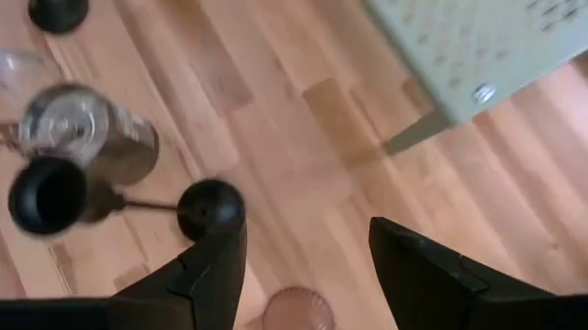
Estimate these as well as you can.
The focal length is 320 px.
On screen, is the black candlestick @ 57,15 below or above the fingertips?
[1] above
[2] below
1
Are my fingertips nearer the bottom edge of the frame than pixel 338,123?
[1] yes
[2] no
1
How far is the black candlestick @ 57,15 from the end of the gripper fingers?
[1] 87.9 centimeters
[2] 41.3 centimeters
2
